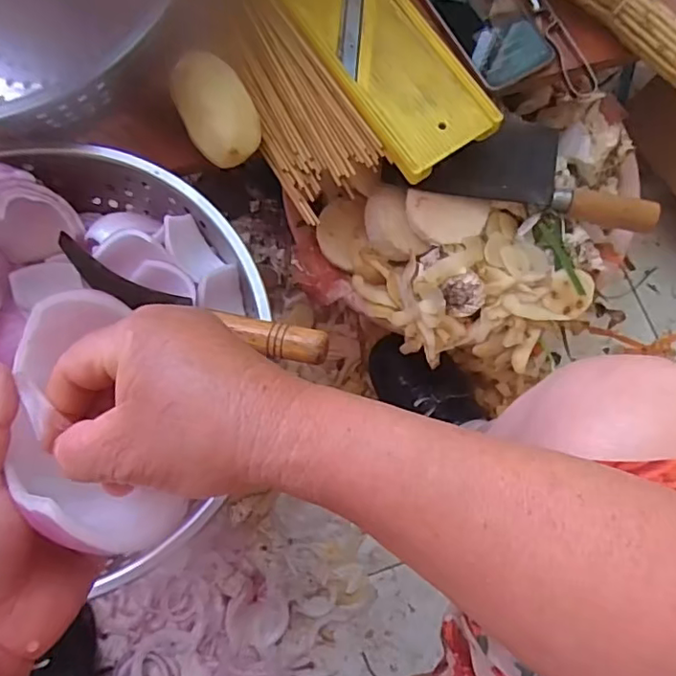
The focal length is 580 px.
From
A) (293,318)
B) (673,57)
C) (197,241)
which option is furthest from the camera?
(293,318)

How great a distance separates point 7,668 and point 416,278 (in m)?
0.448

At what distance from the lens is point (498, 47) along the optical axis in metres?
0.550

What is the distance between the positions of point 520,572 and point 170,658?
61.4 cm

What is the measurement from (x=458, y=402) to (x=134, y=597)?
451 millimetres

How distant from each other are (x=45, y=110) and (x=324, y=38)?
0.253 metres

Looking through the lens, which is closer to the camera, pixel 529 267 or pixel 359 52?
pixel 359 52

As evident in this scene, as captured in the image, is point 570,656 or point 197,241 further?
point 197,241

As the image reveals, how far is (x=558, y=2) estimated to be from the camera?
0.551 m

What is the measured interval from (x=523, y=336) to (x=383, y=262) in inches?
6.33

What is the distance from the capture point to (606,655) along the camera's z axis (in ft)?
0.650

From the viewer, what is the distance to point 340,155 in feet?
1.743

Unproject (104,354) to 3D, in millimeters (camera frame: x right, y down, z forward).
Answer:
(-95, 7, 236)

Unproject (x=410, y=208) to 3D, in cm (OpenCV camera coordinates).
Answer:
(7.1, -12.8, 57.1)

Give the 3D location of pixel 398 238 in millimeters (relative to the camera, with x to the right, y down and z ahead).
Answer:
(61, -100, 583)

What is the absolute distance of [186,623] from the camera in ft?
2.232

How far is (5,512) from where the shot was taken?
245 mm

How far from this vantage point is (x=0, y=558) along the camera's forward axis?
9.50 inches

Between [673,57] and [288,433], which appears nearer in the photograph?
[288,433]

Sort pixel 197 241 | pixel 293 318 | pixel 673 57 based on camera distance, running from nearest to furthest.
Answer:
pixel 197 241 < pixel 673 57 < pixel 293 318

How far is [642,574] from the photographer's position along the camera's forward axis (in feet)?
0.635

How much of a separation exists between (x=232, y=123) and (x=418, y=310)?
24.8 cm

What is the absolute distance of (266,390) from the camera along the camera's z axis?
225mm
